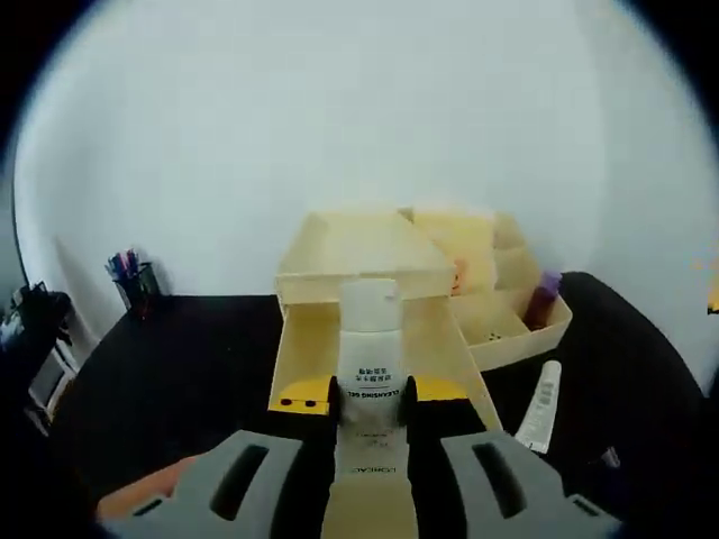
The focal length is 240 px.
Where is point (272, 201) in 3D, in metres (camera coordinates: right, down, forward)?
(-0.142, -0.104, 0.337)

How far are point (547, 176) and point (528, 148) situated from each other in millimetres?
77

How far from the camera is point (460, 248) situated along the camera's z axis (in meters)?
0.29

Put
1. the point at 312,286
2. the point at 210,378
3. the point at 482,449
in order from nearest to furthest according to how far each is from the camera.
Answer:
1. the point at 482,449
2. the point at 312,286
3. the point at 210,378

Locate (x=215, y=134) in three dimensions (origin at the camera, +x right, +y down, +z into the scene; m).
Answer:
(-0.236, -0.213, 0.275)

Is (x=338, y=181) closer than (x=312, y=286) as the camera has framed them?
No

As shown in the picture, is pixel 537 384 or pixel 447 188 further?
pixel 447 188

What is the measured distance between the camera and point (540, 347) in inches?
9.49

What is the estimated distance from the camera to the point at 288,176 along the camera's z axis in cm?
32.3

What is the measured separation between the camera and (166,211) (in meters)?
0.32

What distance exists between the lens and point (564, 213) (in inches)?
14.94

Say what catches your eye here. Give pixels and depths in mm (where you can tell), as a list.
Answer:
- cream wooden organiser [360, 254]: 197 mm
- white tube [539, 405]: 167 mm
- purple-capped bottle [546, 295]: 238 mm
- divided cream tray [521, 326]: 255 mm
- pen cup [136, 283]
- white cosmetic bottle [370, 354]: 93 mm

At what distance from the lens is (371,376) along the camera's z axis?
0.299ft

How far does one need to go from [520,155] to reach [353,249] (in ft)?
1.19

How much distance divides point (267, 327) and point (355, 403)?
0.897ft

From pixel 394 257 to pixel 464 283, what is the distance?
0.16m

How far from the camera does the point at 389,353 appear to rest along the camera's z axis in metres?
0.09

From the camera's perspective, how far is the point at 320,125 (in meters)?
0.29
